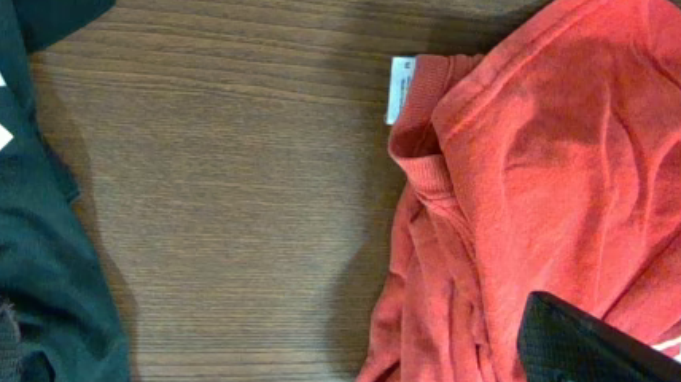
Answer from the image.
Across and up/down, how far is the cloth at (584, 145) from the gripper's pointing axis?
14.7cm right, 3.7cm down

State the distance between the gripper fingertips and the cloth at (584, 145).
21.0cm

